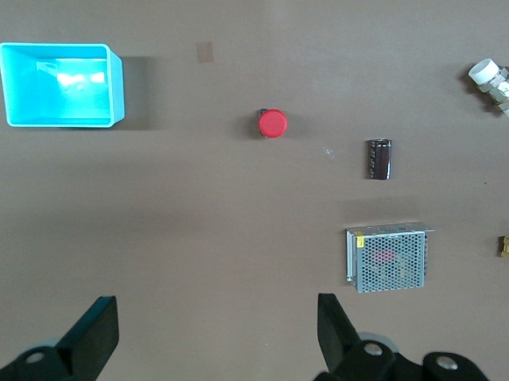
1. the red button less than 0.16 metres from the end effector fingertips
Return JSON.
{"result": false}
